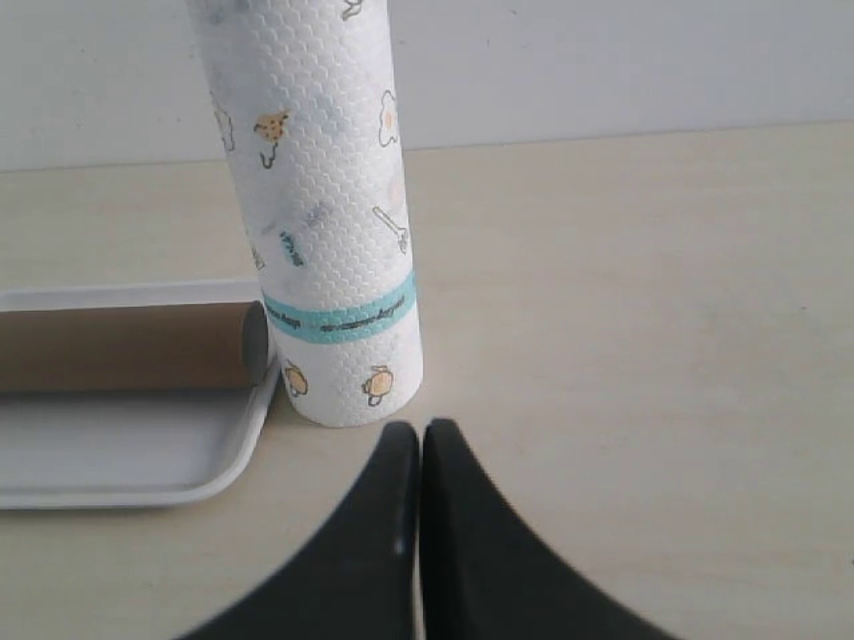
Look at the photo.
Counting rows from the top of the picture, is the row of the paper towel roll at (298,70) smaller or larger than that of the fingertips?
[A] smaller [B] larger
[A]
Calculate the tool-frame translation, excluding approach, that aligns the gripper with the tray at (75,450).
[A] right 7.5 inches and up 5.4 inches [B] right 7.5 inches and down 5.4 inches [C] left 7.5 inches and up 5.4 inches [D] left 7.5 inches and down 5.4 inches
[D]
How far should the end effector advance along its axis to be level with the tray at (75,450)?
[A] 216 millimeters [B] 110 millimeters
[A]
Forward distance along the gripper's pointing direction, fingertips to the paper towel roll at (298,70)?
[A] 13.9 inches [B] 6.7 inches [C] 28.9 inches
[B]
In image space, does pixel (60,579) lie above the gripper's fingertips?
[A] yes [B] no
[B]
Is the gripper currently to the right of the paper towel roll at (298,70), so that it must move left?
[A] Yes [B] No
[A]
